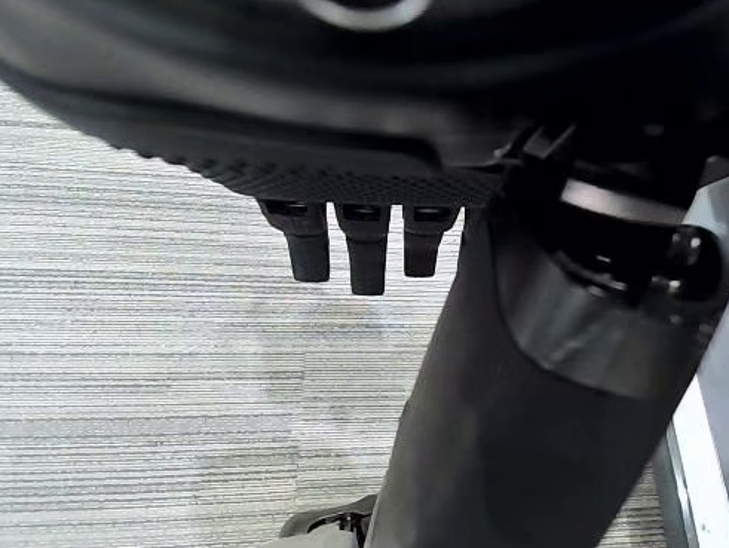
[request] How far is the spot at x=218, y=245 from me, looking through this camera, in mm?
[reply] Estimated at 671 mm.
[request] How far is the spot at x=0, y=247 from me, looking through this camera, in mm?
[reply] Estimated at 655 mm.
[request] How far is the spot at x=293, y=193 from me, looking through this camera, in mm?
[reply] Estimated at 90 mm.
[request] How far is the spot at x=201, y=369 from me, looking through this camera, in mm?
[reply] Estimated at 614 mm.
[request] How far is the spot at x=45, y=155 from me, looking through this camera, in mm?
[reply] Estimated at 703 mm.
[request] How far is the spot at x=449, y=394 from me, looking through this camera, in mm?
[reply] Estimated at 90 mm.
